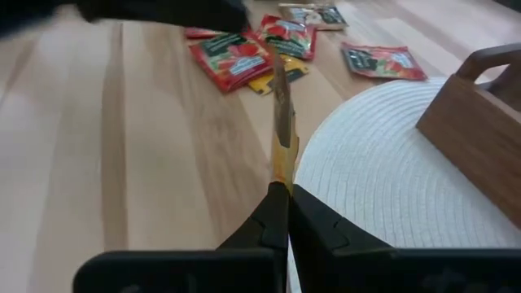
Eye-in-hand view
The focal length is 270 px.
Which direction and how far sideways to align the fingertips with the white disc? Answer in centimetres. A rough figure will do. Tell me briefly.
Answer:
About 6cm to the right, I think.
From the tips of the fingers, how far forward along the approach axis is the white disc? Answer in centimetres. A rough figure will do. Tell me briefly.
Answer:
Approximately 6cm.
